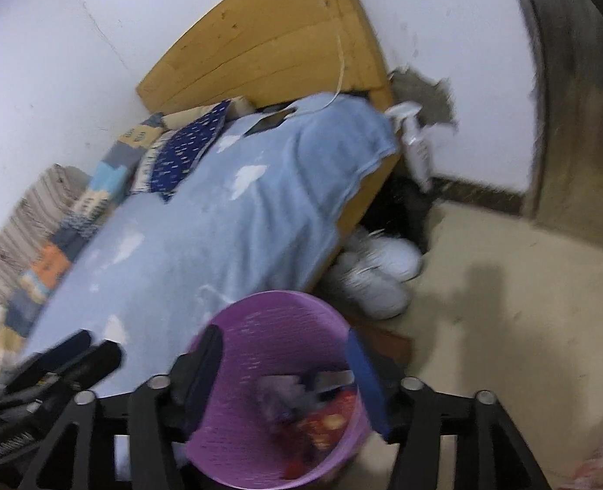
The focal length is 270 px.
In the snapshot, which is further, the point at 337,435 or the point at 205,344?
the point at 337,435

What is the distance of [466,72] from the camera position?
40.8cm

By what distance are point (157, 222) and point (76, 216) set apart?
0.607 m

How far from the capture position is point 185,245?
439 millimetres

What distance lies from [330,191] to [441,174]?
42.9cm

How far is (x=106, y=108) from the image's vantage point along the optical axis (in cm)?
104.4

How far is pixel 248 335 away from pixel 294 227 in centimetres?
17.6

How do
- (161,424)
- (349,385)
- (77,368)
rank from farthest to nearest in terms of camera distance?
(349,385) → (77,368) → (161,424)

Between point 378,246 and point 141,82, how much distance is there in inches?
55.31

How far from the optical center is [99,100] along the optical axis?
99.2 centimetres

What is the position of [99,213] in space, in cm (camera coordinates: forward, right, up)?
(87.3, -83.4, 14.2)

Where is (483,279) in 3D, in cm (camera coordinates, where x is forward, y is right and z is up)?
(53.1, 44.2, -7.6)

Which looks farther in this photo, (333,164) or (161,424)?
(333,164)

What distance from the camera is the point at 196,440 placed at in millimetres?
210

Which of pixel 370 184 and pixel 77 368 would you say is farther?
pixel 370 184

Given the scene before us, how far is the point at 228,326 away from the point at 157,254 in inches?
10.35

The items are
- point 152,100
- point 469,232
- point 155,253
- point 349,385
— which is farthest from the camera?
point 152,100

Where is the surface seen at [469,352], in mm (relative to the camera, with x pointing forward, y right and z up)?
(441, 355, -217)

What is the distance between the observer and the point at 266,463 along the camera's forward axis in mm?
241

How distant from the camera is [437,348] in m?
0.481

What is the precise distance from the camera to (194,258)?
15.96 inches

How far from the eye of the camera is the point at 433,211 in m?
0.725

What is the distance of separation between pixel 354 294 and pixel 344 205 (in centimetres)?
21.9
